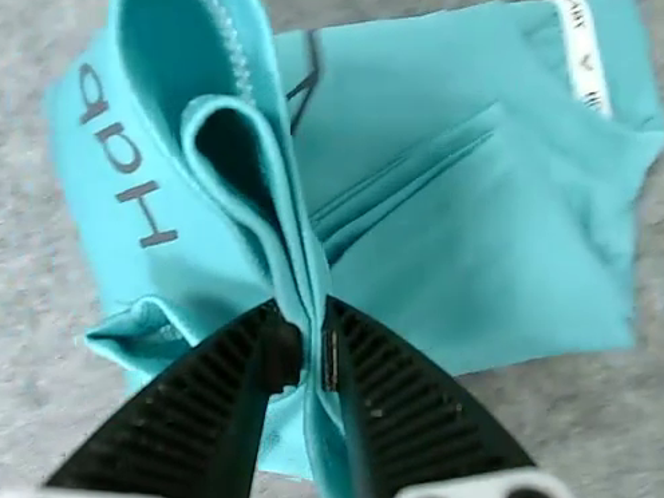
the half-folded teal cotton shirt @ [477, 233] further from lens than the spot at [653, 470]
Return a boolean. False
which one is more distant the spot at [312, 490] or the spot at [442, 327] The spot at [312, 490]
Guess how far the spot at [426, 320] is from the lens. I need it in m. Roughly 0.213m
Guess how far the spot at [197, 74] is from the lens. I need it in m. Roughly 0.133m
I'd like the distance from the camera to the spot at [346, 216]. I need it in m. Roughly 0.206m
